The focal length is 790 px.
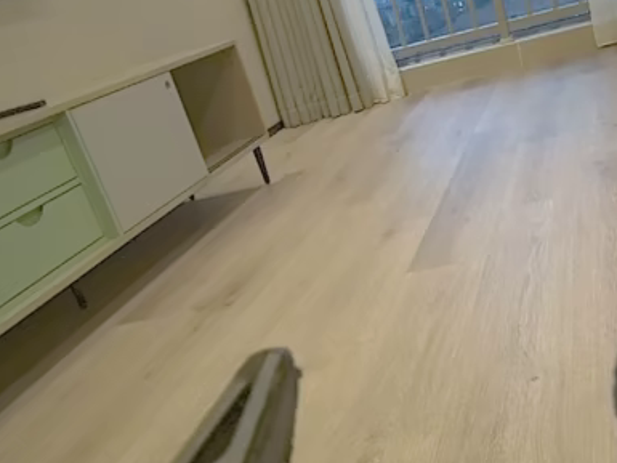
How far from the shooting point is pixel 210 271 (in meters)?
2.125

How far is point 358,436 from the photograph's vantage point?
1.138 m

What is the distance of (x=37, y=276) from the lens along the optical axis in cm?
178.1

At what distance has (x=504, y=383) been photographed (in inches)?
44.65

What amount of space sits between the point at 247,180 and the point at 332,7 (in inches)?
43.13

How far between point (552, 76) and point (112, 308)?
2.059 m

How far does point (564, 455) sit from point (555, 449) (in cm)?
1.6

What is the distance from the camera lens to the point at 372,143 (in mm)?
3029

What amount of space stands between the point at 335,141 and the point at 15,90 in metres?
1.287

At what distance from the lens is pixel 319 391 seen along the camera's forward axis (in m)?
1.301

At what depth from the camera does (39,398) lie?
1.680m

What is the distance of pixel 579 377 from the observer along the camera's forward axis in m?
1.080

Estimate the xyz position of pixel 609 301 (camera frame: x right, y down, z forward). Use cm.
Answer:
(49.5, 11.8, 125.1)

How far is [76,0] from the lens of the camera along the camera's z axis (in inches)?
103.54

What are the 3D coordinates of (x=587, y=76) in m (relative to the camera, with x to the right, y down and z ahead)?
(1.098, -0.613, 3.021)

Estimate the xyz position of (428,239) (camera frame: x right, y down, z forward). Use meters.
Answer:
(0.278, 0.021, 1.810)

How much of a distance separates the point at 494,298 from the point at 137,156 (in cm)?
109.8

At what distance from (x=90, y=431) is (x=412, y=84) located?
271.4 centimetres
